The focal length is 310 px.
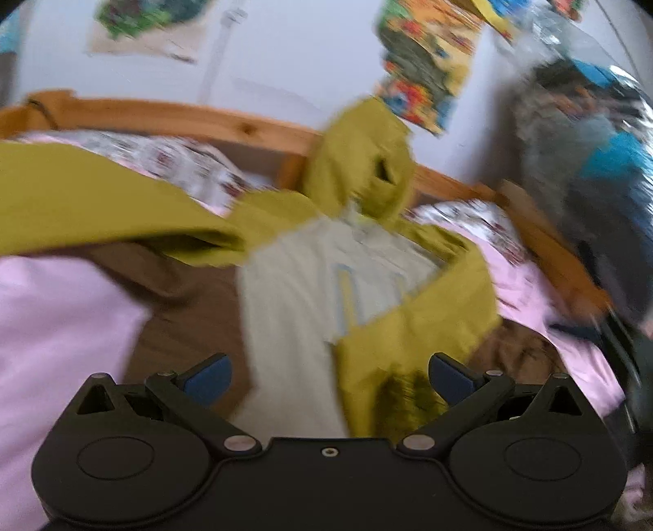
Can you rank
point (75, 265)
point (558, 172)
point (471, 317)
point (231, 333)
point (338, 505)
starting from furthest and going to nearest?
point (558, 172) → point (471, 317) → point (231, 333) → point (75, 265) → point (338, 505)

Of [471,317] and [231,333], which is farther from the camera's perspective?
[471,317]

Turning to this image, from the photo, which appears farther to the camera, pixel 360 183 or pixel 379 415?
pixel 360 183

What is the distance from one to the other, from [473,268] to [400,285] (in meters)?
0.141

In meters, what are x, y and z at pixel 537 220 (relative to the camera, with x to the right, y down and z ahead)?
(0.506, -0.150, 0.612)

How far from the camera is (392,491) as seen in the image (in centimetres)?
4.5

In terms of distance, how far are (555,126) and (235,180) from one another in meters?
0.654

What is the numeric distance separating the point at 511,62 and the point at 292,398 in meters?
0.914

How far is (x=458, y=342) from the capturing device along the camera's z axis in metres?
0.356

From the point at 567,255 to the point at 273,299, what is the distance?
61.4cm

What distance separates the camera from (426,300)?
40.7 cm

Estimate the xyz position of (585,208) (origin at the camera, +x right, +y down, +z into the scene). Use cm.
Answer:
(47.7, -13.8, 41.0)

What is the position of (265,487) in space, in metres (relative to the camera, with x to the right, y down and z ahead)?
(-0.012, 0.038, 0.046)

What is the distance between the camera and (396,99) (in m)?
0.576

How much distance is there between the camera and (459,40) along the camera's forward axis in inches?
19.83

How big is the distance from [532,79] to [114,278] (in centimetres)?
89.3

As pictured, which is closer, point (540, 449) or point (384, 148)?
point (540, 449)

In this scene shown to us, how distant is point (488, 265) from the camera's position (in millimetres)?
492

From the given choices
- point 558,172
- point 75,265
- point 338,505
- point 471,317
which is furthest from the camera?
point 558,172

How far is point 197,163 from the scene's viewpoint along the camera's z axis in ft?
1.436

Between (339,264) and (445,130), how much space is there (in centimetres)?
49.7

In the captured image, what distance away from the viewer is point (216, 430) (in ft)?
0.207

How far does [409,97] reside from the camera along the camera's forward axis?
1.899 feet
